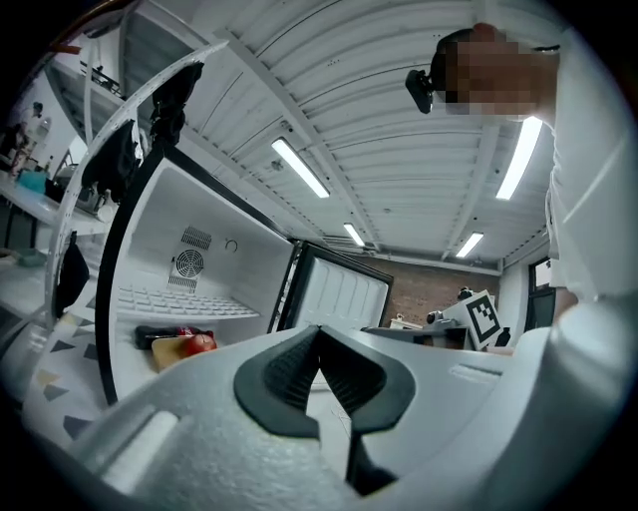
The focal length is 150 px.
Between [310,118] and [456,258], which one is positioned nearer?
[310,118]

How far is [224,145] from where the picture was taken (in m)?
2.235

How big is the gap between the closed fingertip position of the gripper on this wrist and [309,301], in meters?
0.354

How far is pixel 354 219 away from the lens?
3.799 meters

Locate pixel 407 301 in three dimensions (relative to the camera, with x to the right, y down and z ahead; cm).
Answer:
(277.5, 154.8, 417.7)

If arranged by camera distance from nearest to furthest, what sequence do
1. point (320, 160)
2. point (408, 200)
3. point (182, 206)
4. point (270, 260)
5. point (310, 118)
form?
point (182, 206) < point (270, 260) < point (310, 118) < point (320, 160) < point (408, 200)

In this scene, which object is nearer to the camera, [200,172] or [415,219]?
[200,172]

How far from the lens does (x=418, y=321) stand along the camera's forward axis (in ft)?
12.618

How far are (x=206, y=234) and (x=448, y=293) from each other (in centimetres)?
561.7

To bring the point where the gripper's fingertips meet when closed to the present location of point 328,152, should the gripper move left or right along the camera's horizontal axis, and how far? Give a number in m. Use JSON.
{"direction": "right", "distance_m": 0.141}

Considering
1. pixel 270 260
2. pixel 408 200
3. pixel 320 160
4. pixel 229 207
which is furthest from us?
pixel 408 200

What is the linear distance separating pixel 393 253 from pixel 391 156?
3.638 metres

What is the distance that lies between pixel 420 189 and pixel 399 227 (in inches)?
58.49

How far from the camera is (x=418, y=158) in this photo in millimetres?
1609

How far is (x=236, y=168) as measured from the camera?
9.277 feet

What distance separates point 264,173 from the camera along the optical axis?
9.632ft

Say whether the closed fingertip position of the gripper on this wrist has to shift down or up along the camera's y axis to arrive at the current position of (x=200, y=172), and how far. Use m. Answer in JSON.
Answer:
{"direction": "up", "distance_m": 0.181}

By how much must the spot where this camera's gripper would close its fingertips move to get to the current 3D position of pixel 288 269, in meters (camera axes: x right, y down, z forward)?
(-0.099, 0.000, 0.339)

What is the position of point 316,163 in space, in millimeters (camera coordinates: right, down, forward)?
(-31, -1463, 2248)

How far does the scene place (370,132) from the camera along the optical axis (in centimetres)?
150.8

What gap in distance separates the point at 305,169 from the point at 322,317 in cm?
208.9

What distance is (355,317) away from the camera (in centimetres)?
52.6

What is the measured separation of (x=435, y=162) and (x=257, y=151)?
9.288 feet

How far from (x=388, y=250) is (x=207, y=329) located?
207.25 inches

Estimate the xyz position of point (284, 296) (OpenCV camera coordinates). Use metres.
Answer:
(-0.102, 0.134, 0.438)

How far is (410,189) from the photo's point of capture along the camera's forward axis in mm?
2203

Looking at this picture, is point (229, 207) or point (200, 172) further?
point (229, 207)
